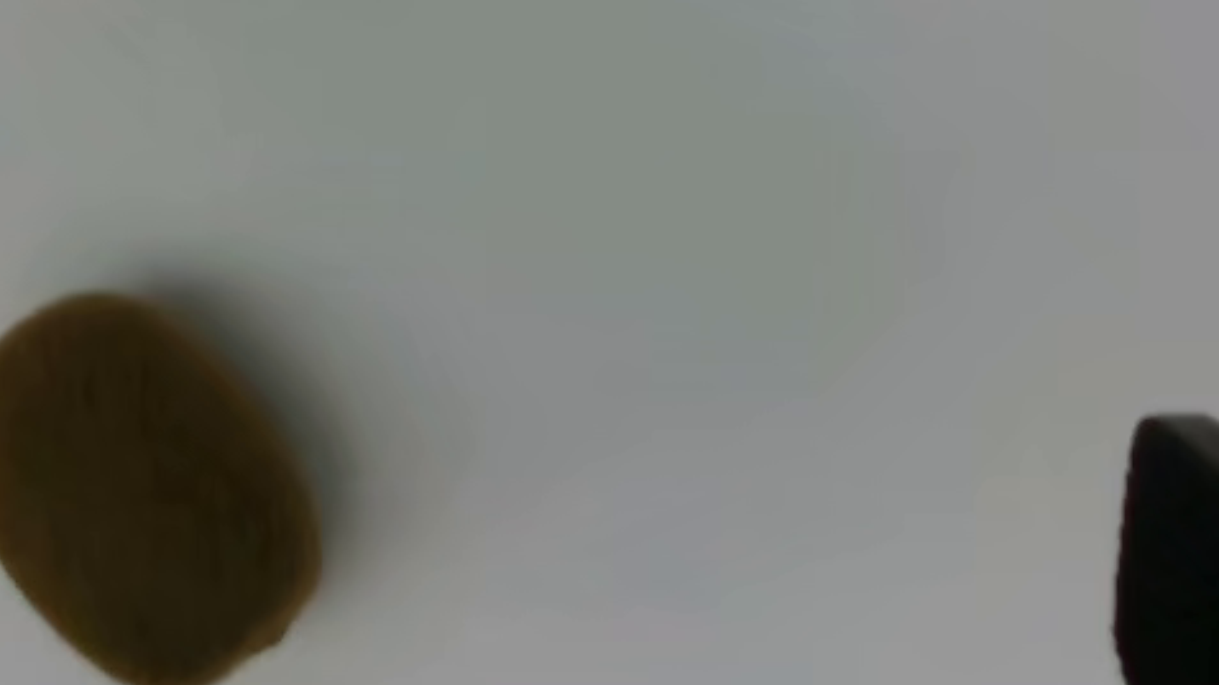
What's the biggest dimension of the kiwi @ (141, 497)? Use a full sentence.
The real-world length of the kiwi @ (141, 497) comes to approximately 8.0 cm.
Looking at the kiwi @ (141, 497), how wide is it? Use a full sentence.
The true width of the kiwi @ (141, 497) is 5.7 cm.
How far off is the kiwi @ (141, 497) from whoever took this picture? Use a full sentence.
The estimated depth of the kiwi @ (141, 497) from the camera is 29.6 cm.
